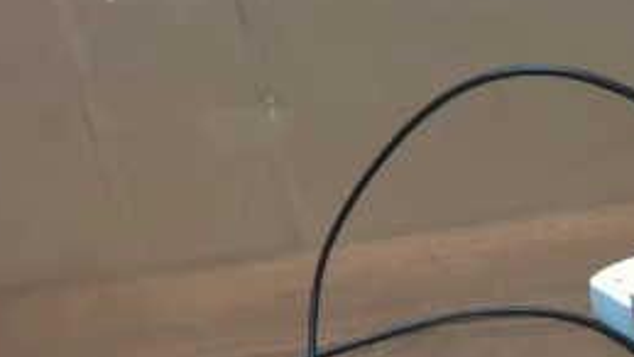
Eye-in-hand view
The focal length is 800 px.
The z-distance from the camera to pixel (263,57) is 24.1in.
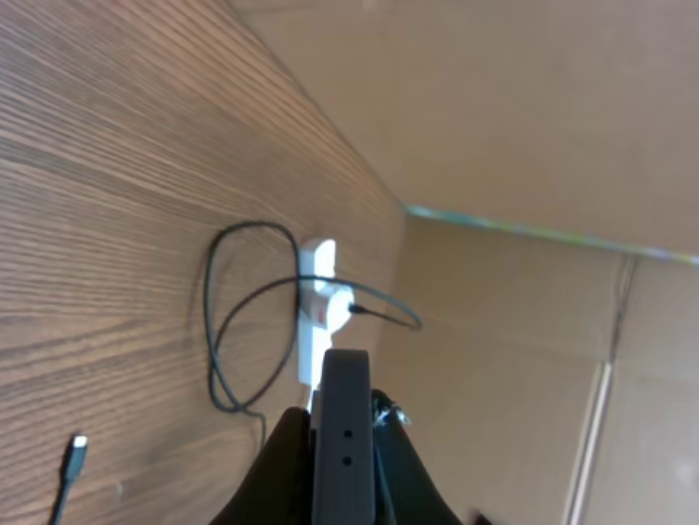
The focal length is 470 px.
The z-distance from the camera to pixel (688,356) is 35.2in.
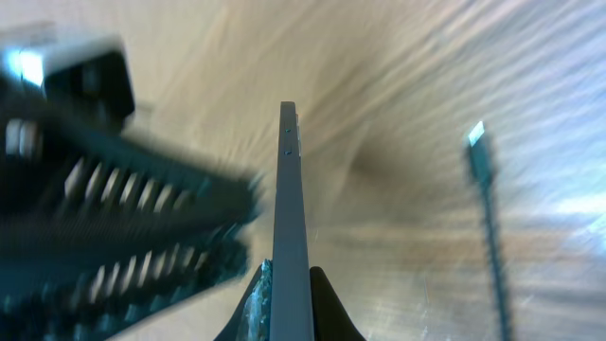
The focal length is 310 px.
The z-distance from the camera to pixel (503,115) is 6.0in.
